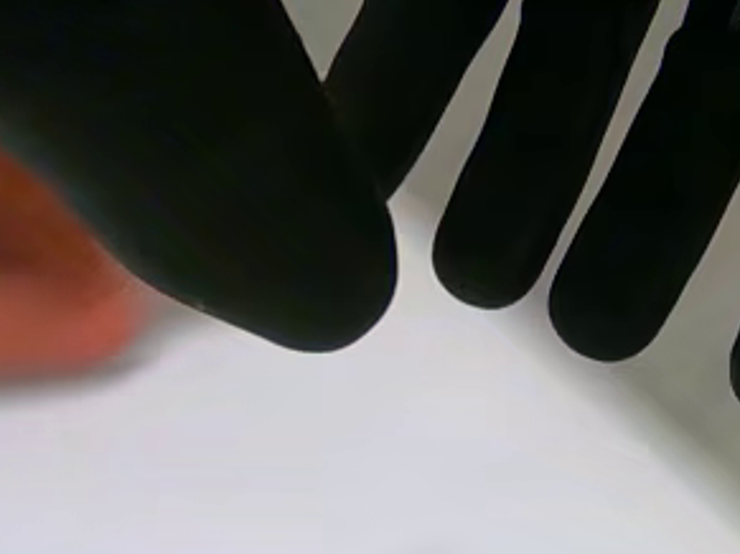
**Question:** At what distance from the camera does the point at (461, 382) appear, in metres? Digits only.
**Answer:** 0.517

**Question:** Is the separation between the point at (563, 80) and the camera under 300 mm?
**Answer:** yes

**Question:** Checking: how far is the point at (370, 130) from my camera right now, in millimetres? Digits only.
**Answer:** 135

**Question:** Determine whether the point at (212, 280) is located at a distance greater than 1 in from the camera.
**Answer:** yes

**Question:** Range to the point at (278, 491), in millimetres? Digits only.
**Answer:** 371

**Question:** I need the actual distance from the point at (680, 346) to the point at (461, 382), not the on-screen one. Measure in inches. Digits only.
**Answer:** 7.2

